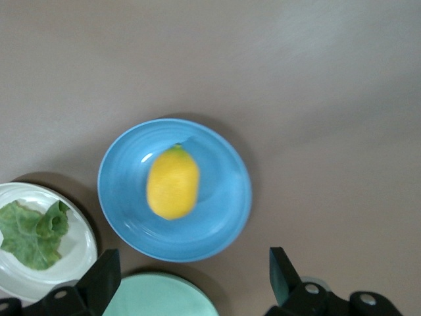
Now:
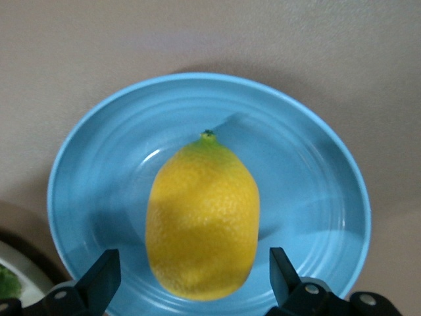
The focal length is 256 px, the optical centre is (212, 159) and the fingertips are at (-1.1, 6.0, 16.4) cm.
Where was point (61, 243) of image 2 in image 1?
[102, 200]
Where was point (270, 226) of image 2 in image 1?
[207, 194]
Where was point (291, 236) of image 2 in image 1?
[217, 199]
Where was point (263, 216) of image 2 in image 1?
[204, 188]
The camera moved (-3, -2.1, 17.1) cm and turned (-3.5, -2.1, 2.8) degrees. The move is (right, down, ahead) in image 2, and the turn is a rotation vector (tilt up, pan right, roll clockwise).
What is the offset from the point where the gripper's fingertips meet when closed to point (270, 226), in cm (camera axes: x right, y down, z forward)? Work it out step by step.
Same point in image 1: (207, 194)
Lens distortion: small
Corrected for the turn = (207, 194) rotated by (3.5, 2.1, -2.8) degrees = (218, 178)
Disparity in x = 218 - 270 = -52 px
Pixels from centre = 218 - 212 = 6 px
Depth = (focal length · move right - pixels from centre · move ahead) / disparity = (256 · (-3) - 6 · 17.1) / (-52) = (-768 - 102.6) / (-52) = -870.6 / (-52) = 16.7 cm
Right of the camera = (x - centre x) · depth / focal length = (270 - 212) · 16.7 / 256 = 3.8 cm
Down from the camera = (y - centre y) · depth / focal length = (226 - 159) · 16.7 / 256 = 4.4 cm
From the fingertips = (right, down, depth) - fingertips = (3.8, 4.4, 16.7) - (-1.1, 6.0, 16.4) = (4.9, -1.6, 0.3) cm
Between the fingers? maybe
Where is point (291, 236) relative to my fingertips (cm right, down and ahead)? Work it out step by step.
Same point in image 1: (217, 199)
Lens distortion: small
Corrected for the turn = (217, 199) rotated by (3.5, 2.1, -2.8) degrees = (228, 183)
Disparity in x = 228 - 291 = -63 px
Pixels from centre = 228 - 212 = 16 px
Depth = (focal length · move right - pixels from centre · move ahead) / disparity = (256 · (-3) - 16 · 17.1) / (-63) = (-768 - 273.6) / (-63) = -1041.6 / (-63) = 16.5 cm
Right of the camera = (x - centre x) · depth / focal length = (291 - 212) · 16.5 / 256 = 5.1 cm
Down from the camera = (y - centre y) · depth / focal length = (236 - 159) · 16.5 / 256 = 5.0 cm
From the fingertips = (right, down, depth) - fingertips = (5.1, 5.0, 16.5) - (-1.1, 6.0, 16.4) = (6.2, -1.0, 0.1) cm
Between the fingers? no
